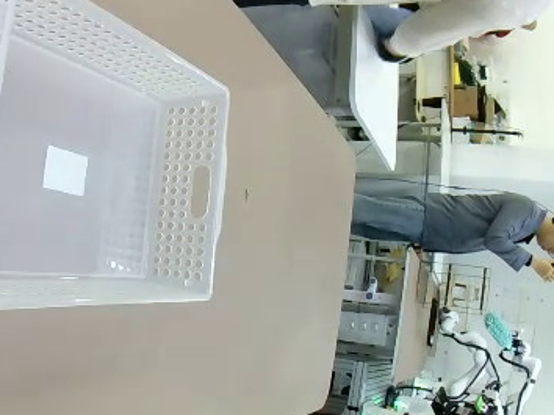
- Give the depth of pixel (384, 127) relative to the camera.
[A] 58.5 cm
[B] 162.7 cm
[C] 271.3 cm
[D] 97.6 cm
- B
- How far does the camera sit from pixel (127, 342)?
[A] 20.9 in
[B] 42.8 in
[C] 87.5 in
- A
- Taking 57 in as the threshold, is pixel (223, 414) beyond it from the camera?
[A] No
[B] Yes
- A
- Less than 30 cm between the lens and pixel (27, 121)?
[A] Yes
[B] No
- B
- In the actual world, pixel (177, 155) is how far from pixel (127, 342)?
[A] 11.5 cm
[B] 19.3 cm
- B
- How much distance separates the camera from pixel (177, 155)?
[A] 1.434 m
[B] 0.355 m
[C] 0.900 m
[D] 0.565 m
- D
